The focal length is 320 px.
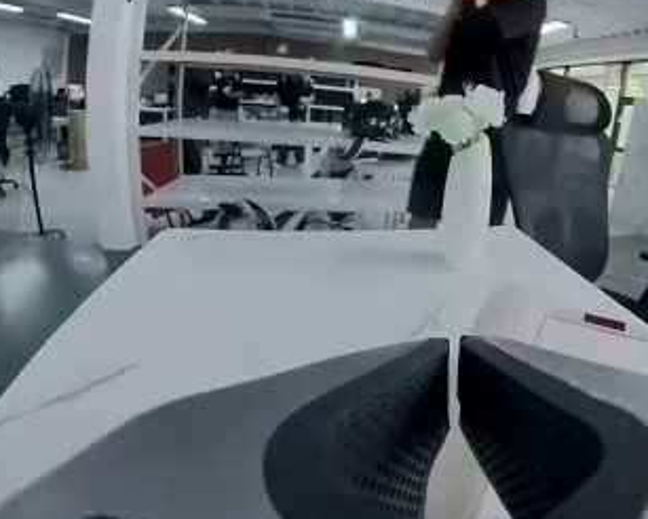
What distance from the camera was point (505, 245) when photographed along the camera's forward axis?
1.665 feet

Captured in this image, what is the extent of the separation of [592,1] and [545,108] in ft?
11.167

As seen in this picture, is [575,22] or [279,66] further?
[575,22]

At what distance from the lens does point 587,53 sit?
112.70 inches

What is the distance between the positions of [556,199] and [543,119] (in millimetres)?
237

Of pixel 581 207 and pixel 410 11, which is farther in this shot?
pixel 410 11

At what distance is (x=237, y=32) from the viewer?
5169mm

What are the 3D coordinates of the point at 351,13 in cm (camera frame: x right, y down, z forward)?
(5.7, -155.2, 170.7)

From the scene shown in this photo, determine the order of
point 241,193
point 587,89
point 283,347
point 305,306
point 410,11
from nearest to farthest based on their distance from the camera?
point 283,347
point 305,306
point 587,89
point 410,11
point 241,193

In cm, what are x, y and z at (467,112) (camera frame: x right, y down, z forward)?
(16.2, -17.3, 32.3)

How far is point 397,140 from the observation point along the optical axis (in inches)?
70.79

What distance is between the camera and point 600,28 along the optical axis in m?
2.323

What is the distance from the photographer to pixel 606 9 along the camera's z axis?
181.6cm

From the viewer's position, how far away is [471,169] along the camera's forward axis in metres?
0.378

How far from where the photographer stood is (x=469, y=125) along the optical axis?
326mm

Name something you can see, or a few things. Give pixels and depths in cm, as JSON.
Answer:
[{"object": "vase", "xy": [463, 207], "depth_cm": 40.4}]

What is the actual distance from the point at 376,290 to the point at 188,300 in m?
0.234

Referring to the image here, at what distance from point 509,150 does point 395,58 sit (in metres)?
5.367
